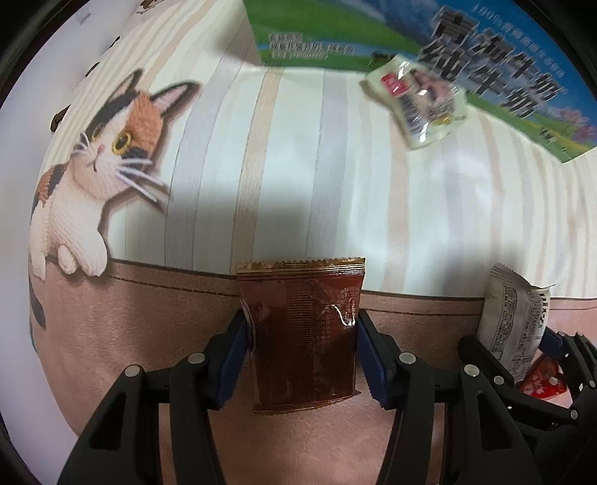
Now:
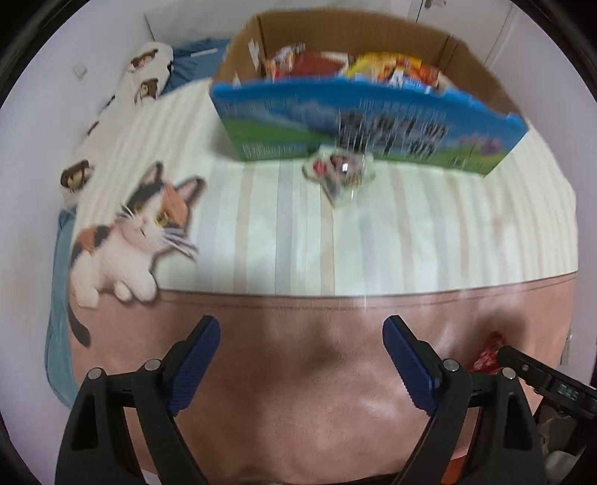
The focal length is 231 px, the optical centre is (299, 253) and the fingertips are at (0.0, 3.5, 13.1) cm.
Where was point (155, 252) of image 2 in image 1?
[107, 198]
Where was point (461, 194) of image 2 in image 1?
[546, 177]
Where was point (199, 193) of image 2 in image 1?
[186, 100]
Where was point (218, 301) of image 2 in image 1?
[201, 284]
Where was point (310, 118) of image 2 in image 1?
[394, 5]
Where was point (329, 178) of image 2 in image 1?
[408, 101]
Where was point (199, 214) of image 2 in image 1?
[180, 132]
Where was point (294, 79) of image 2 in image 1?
out of view
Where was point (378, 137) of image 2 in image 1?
[479, 67]
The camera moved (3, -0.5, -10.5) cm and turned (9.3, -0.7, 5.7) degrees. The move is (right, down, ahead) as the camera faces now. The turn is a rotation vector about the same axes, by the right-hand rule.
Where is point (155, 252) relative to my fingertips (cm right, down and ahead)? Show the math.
Match in image 1: (107, 198)
Lens distortion: too large to triangulate
Estimated depth ≈ 22.3 cm
Right of the camera ≈ -16.2 cm
Down from the camera ≈ -0.1 cm
Offset = (right, down, depth) - fingertips = (-16.2, -0.1, 22.3) - (0.0, 3.5, 13.1) = (-16.2, -3.6, 9.2) cm
Between the fingers? no
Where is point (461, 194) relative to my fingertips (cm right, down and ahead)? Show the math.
Match in image 1: (546, 177)
Lens distortion: too large to triangulate
Estimated depth ≈ 22.3 cm
Right of the camera ≈ 19.7 cm
Down from the camera ≈ -7.1 cm
Offset = (right, down, depth) - fingertips = (19.7, -7.1, 22.3) - (0.0, 3.5, 13.1) = (19.7, -10.6, 9.2) cm
Between the fingers? no
